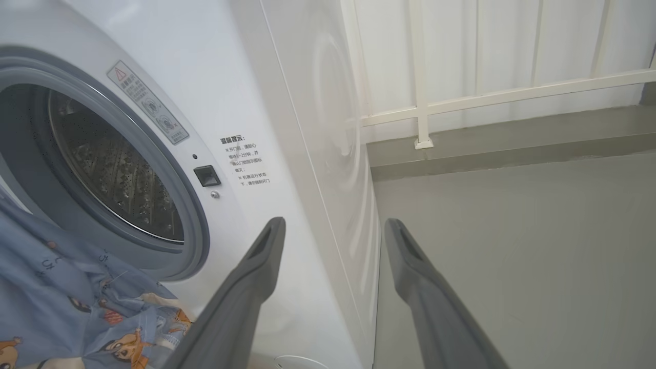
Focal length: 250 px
nearer the camera? the spot at pixel (219, 149) or the spot at pixel (470, 211)

spot at pixel (219, 149)

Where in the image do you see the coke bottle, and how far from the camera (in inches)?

Not in the image.

Can the camera see the white railing right now?

Yes.

